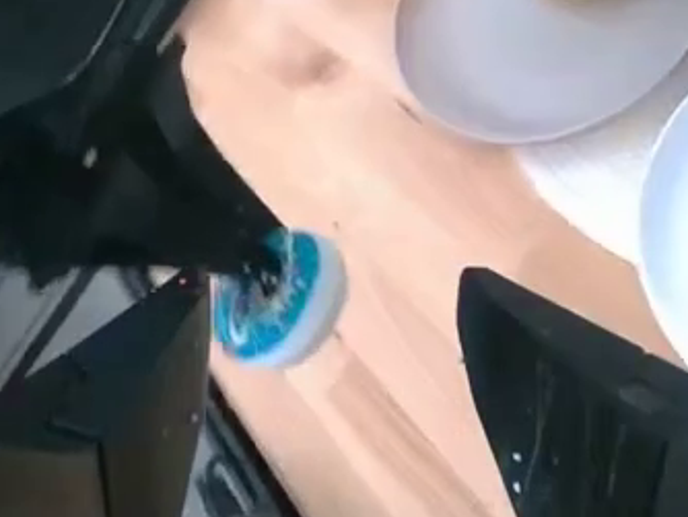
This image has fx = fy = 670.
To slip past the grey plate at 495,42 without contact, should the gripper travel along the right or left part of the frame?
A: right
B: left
B: left
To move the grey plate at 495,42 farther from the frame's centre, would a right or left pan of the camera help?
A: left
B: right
A: left
